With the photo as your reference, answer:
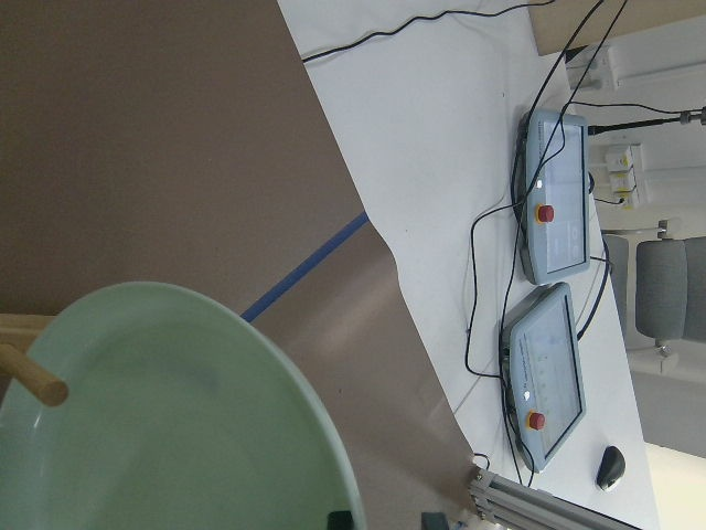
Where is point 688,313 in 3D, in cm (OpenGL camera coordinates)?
(141.1, -18.9, -215.2)

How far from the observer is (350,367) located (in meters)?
0.48

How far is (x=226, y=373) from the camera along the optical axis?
0.22m

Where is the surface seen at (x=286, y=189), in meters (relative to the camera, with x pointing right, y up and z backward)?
(-0.055, 0.064, -0.417)

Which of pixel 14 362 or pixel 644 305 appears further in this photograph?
pixel 644 305

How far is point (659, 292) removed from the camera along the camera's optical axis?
2.15 m

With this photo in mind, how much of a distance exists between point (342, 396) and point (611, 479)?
105.9cm

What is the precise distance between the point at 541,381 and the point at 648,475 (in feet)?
2.87

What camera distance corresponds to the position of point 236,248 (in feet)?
1.28

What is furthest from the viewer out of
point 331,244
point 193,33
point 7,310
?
point 331,244

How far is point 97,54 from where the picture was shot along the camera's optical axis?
0.32 m

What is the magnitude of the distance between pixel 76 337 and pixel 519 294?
0.79 meters

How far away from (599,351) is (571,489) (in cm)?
30.7

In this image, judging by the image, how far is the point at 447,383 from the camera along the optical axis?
0.77 metres

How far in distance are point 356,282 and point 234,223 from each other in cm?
13.8

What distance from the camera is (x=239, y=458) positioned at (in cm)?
21.3

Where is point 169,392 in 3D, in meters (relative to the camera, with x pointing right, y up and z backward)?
(-0.081, -0.054, -0.224)

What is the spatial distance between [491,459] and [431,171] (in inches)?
19.58

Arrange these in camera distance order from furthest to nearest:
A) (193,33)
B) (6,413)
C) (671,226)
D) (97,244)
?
(671,226) > (193,33) > (97,244) > (6,413)

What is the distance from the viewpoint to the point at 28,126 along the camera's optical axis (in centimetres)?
29.2

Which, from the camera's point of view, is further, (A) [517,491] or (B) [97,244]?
(A) [517,491]

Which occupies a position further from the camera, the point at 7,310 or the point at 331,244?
the point at 331,244

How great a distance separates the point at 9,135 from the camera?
0.29 meters
